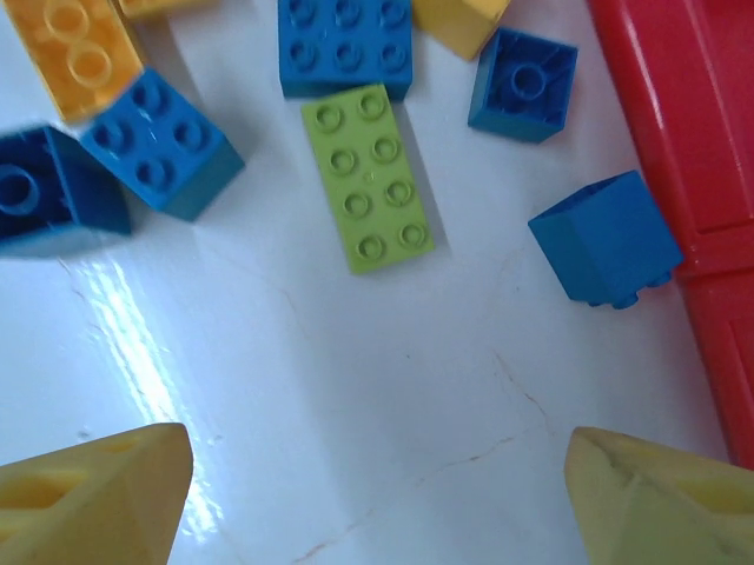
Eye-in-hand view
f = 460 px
What about the green brick at (355, 135), within 1.9 inches of the jaw tips? True or false?
false
what is distance of the blue brick at (338, 44) to the camera
[inches]
6.3
in gripper frame, up/down to the blue lego at (606, 240) (inches)? Count down as positive.
-0.4
How far must the jaws travel forward to reach the level of the blue lego at (606, 240) (inches)?
3.4
In this wrist-cam shot, should you move up or down to point straight at the blue brick at (338, 44)?
up
